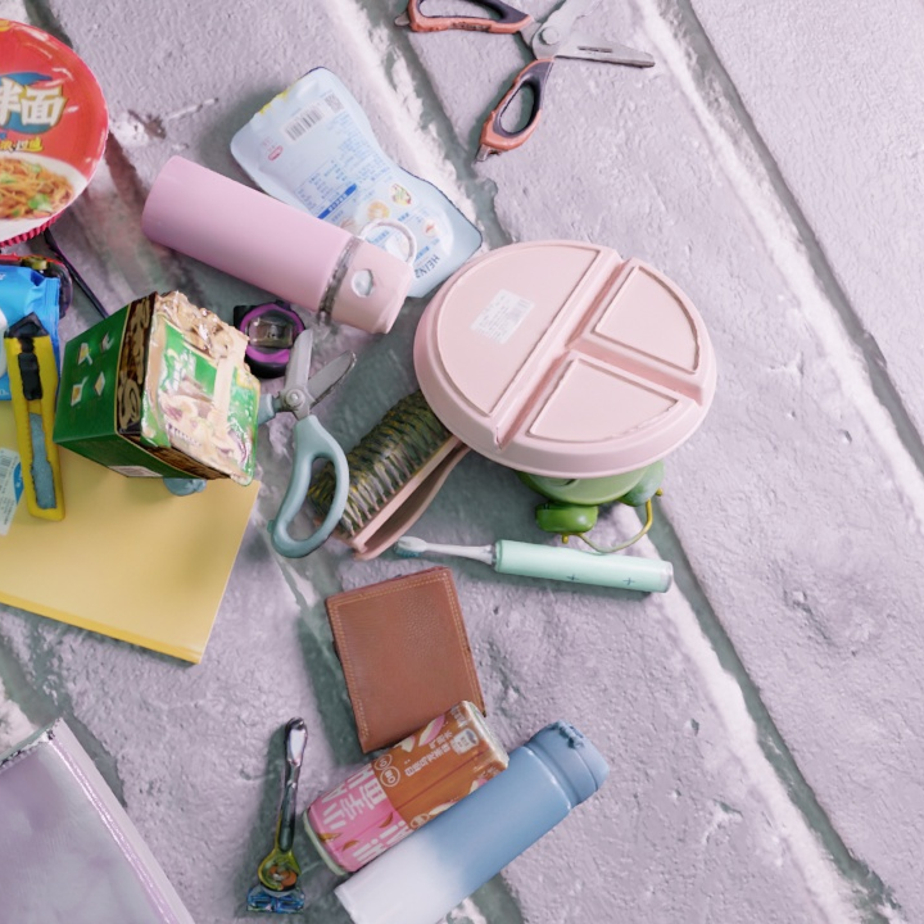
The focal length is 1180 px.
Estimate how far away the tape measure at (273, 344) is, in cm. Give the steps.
Edge pixels: (268, 302), (268, 379)
Physical size across the view ~ 5.9 cm
Size in the image = 379 - 302 = 77 px
Depth = focal length * physical size / size in the image = 1180 * 5.9 / 77 = 90.4 cm
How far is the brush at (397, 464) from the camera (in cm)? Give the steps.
Edge pixels: (336, 533), (449, 431)
Physical size across the view ~ 11.5 cm
Size in the image = sqrt((449 - 336)**2 + (533 - 431)**2) = 152 px
Depth = focal length * physical size / size in the image = 1180 * 11.5 / 152 = 89.3 cm
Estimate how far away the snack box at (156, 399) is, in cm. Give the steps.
Edge pixels: (57, 391), (260, 390)
Physical size across the view ~ 14.2 cm
Size in the image = sqrt((260 - 57)**2 + (391 - 390)**2) = 203 px
Depth = focal length * physical size / size in the image = 1180 * 14.2 / 203 = 82.5 cm
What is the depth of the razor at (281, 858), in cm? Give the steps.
Edge pixels: (291, 719), (287, 913)
Physical size across the view ~ 14.3 cm
Size in the image = sqrt((291 - 287)**2 + (913 - 719)**2) = 194 px
Depth = focal length * physical size / size in the image = 1180 * 14.3 / 194 = 87.0 cm
